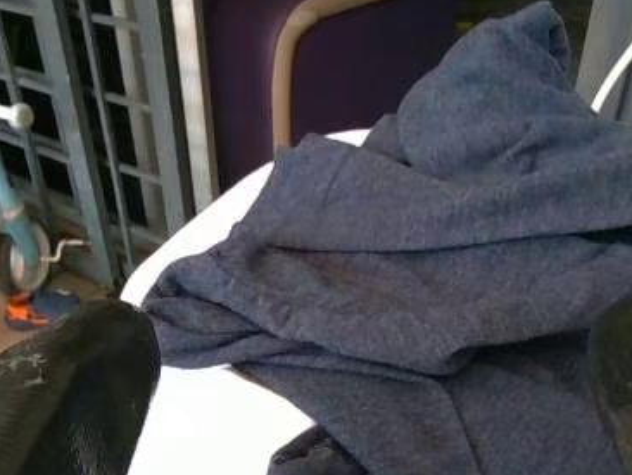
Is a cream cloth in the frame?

No

What's the distance to the spot at (x=61, y=107) from the camera position? Tell me briefly.

Looks like 114.2 cm.

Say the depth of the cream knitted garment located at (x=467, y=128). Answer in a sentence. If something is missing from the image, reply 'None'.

None

Which is farther away in this picture, the spot at (x=130, y=247) or the spot at (x=549, y=234)? Answer in a sentence.

The spot at (x=130, y=247) is more distant.

